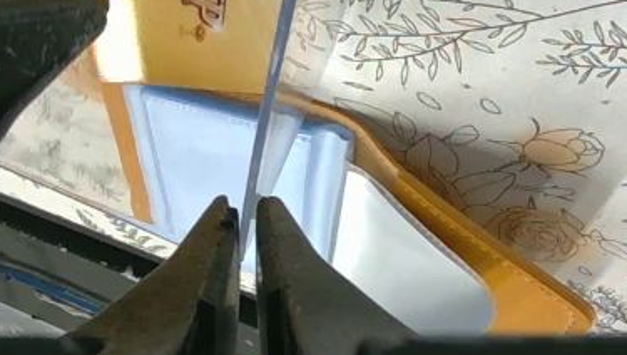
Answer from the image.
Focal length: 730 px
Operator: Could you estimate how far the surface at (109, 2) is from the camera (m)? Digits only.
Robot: 0.179
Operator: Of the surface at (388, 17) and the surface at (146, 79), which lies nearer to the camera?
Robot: surface at (388, 17)
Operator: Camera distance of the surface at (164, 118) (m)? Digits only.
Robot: 0.219
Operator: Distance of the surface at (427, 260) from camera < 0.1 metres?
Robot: No.
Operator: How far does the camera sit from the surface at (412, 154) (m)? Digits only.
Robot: 0.211
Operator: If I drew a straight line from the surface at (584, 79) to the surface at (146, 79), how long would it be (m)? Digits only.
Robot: 0.118
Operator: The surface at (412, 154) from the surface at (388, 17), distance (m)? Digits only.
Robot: 0.050
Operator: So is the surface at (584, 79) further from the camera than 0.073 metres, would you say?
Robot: Yes.
